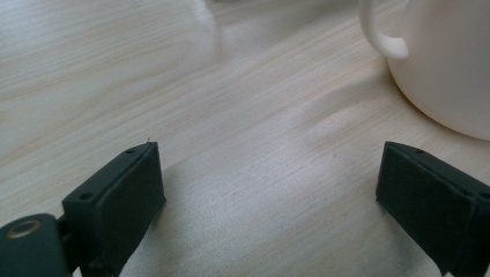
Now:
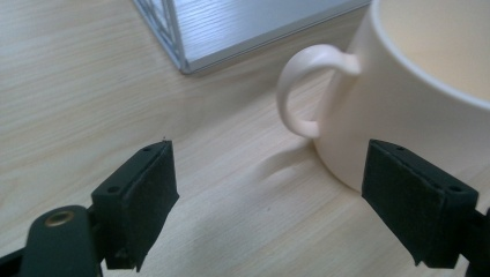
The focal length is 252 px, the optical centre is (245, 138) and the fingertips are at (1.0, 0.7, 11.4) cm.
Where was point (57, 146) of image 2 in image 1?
[55, 76]
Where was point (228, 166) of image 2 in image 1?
[275, 102]
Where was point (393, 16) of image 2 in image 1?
out of view
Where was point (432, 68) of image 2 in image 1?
out of view
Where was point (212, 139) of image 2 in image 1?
[252, 69]
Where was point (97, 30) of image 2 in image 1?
out of view
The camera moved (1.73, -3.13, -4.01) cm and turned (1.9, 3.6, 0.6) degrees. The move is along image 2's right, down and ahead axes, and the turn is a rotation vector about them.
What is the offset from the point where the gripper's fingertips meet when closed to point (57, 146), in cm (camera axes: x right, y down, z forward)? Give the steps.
Same point in image 1: (55, 76)
Lens distortion: small
With the camera's turn undone = (55, 76) rotated by (-1.9, -3.6, -0.6) degrees = (30, 84)
Shift in y = 84 - 146 = -62 px
Pixels from centre = 84 - 138 = -54 px
Depth = (focal length * move down - pixels from centre * move ahead) / shift = (252 * (-3.13) - (-54) * (-4.01)) / (-62) = (-788.76 - 216.54) / (-62) = -1005.3 / (-62) = 16.2 cm
Right of the camera = (x - centre x) * depth / focal length = (57 - 245) * 16.2 / 252 = -12.1 cm
Down from the camera = (y - centre y) * depth / focal length = (146 - 138) * 16.2 / 252 = 0.5 cm
From the fingertips = (right, down, depth) - fingertips = (-12.1, 0.5, 16.2) - (1.0, 0.7, 11.4) = (-13.1, -0.2, 4.8) cm
Between the fingers? no
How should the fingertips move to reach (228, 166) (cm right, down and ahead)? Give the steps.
Same point in image 1: (275, 102)
Lens distortion: small
With the camera's turn undone = (275, 102) rotated by (-1.9, -3.6, -0.6) degrees = (259, 110)
Shift in y = 110 - 166 = -56 px
Pixels from centre = 110 - 138 = -28 px
Depth = (focal length * move down - pixels from centre * move ahead) / shift = (252 * (-3.13) - (-28) * (-4.01)) / (-56) = (-788.76 - 112.28) / (-56) = -901.04 / (-56) = 16.1 cm
Right of the camera = (x - centre x) * depth / focal length = (228 - 245) * 16.1 / 252 = -1.1 cm
Down from the camera = (y - centre y) * depth / focal length = (166 - 138) * 16.1 / 252 = 1.8 cm
From the fingertips = (right, down, depth) - fingertips = (-1.1, 1.8, 16.1) - (1.0, 0.7, 11.4) = (-2.1, 1.1, 4.7) cm
Between the fingers? no
